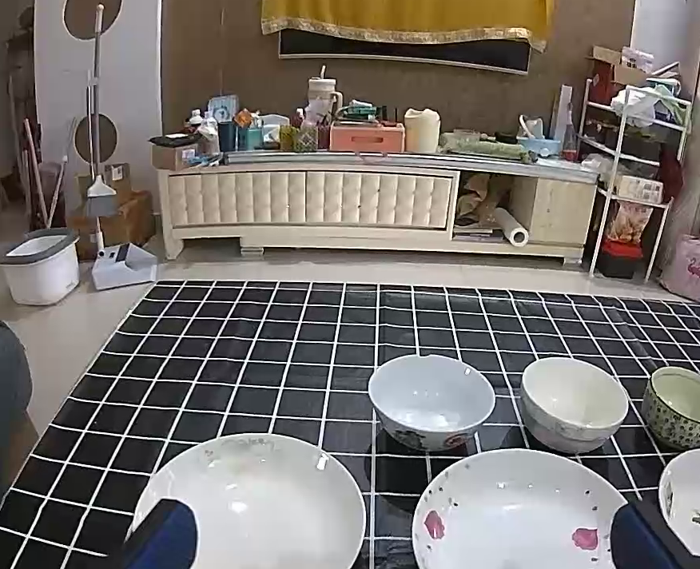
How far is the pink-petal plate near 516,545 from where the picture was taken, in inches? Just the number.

12.7

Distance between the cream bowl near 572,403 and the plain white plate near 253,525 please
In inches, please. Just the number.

13.4

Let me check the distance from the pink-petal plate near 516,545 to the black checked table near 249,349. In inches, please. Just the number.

14.8

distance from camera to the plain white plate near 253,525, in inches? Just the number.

13.4

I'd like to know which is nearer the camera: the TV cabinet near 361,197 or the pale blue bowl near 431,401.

pale blue bowl

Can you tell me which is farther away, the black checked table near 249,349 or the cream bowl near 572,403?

black checked table

